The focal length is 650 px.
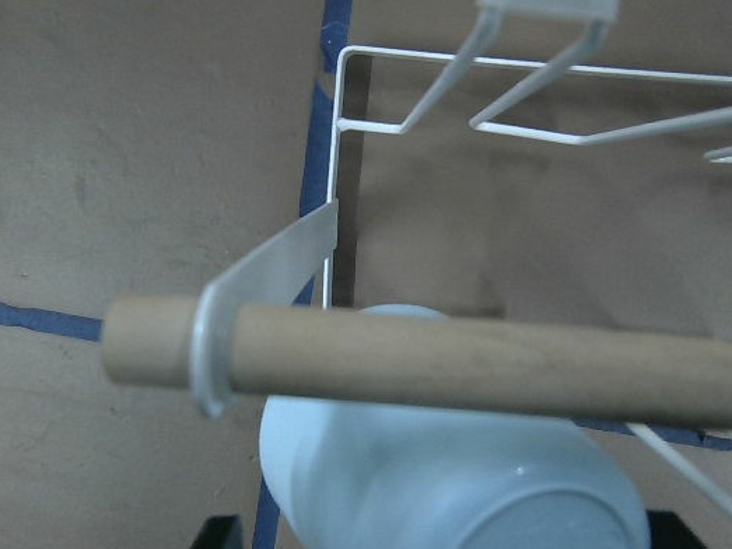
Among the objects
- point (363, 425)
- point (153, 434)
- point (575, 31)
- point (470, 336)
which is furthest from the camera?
point (153, 434)

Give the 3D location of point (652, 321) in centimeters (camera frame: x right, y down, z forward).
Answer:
(11.6, 1.9, 25.6)

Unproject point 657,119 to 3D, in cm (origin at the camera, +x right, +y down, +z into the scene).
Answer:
(11.0, -5.9, 24.1)

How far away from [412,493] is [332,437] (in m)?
0.031

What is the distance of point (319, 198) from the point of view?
0.258 meters

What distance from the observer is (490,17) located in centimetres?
23.0

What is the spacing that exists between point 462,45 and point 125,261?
0.159 meters

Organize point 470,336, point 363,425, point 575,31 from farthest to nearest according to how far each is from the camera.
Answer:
point 575,31
point 363,425
point 470,336

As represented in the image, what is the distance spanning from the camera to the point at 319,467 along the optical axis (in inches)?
5.53

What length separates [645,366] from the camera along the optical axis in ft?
0.280

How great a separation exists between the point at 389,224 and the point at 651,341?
0.571 ft

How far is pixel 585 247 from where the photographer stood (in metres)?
0.253

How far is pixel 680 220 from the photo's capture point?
0.248 m

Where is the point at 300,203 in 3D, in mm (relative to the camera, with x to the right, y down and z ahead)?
(-26, -28, 259)

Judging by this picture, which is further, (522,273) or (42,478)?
(42,478)

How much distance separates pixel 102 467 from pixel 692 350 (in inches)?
10.62

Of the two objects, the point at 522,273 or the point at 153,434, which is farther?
the point at 153,434

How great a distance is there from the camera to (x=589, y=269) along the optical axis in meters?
0.254

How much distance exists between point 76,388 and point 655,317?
9.65 inches

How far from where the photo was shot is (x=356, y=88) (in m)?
0.249

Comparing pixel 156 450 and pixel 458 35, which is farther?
pixel 156 450

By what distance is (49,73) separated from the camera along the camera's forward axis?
25.8 cm

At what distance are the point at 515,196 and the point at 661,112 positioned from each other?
6.2 cm
